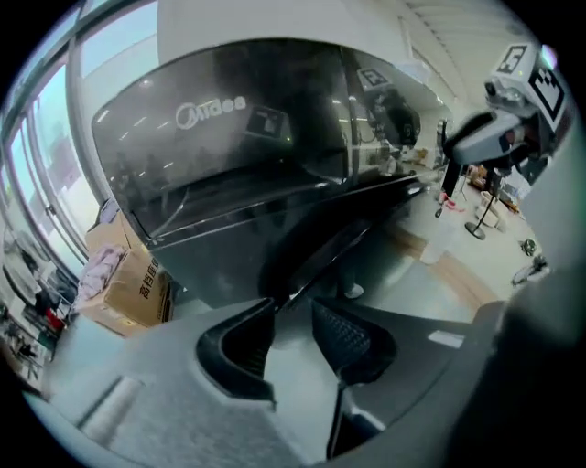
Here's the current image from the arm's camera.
Question: Would you say the surface at (x=171, y=300) lies more than 33 cm from where the camera is? Answer yes or no.
Answer: Yes.

Question: Would you say the surface at (x=191, y=308) lies more than 33 cm from where the camera is? Answer yes or no.
Answer: Yes.

Question: Would you say the surface at (x=176, y=303) lies more than 40 cm from where the camera is? Answer yes or no.
Answer: Yes.

Question: Would you say the surface at (x=306, y=358) lies more than 40 cm from where the camera is? Answer yes or no.
Answer: Yes.

Question: Would you say the surface at (x=411, y=307) lies more than 100 cm from where the camera is? Answer yes or no.
Answer: No.

Question: How much distance lies between the surface at (x=191, y=308) and the surface at (x=176, y=303), point to point, in cm?
Answer: 15 cm.

